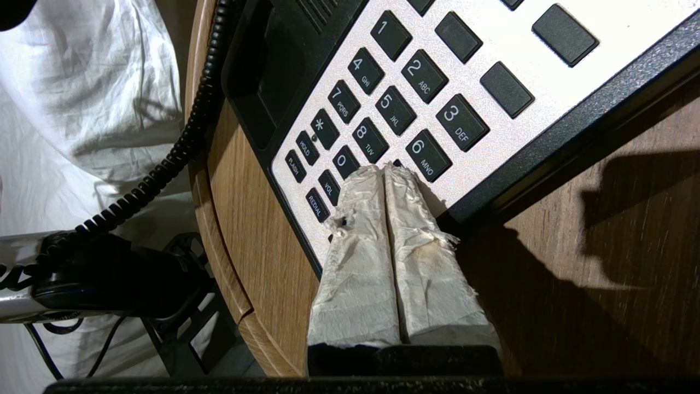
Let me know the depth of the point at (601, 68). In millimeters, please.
The point at (601, 68) has a depth from the camera of 82 millimeters.
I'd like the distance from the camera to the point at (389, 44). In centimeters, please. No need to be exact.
Along the camera's viewing axis, the point at (389, 44) is 13 centimeters out.
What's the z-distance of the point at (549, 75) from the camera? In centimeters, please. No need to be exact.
The point at (549, 75) appears at a camera distance of 9 centimeters.
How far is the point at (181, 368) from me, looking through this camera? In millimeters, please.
The z-distance from the camera to the point at (181, 368) is 460 millimeters.
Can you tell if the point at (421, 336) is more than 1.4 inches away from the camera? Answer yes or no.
yes
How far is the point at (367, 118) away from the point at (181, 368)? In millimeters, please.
The 3D distance between the point at (367, 118) and the point at (181, 368) comes to 473 millimeters.
